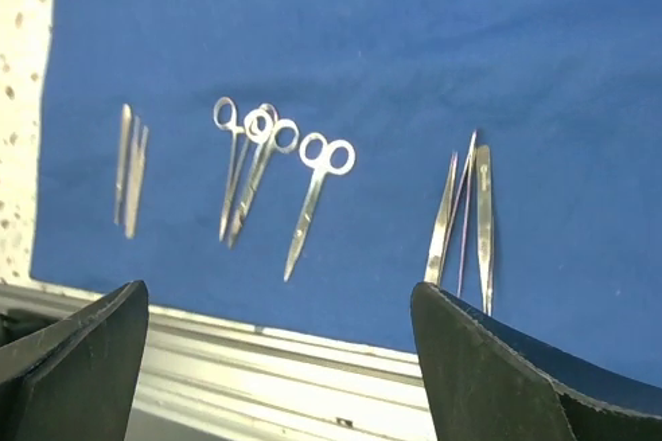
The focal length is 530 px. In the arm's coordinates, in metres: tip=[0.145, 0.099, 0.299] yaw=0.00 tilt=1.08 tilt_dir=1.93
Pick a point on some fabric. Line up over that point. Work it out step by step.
Fabric: pixel (397, 24)
Spot straight below the gripper: (494, 286)
Gap right in the picture ≈ -0.067 m
Gap up in the picture ≈ 0.212 m
Picture right, in the arm's axes = (cos(yaw), sin(yaw)) = (cos(0.00), sin(0.00)) = (1.000, 0.000)
Picture up, in the arm's axes = (-sin(yaw), cos(yaw)) = (0.000, 1.000)
Move = gap right × picture right + gap up × picture up = -0.067 × (1.000, 0.000) + 0.212 × (0.000, 1.000) = (-0.067, 0.212) m
Target = tip + move = (0.145, 0.099) + (-0.067, 0.212) = (0.078, 0.311) m
Length of the move = √((-0.067)² + 0.212²) = 0.222 m
Lined up already (within 0.02 m)? 0.222 ≥ 0.02, so no
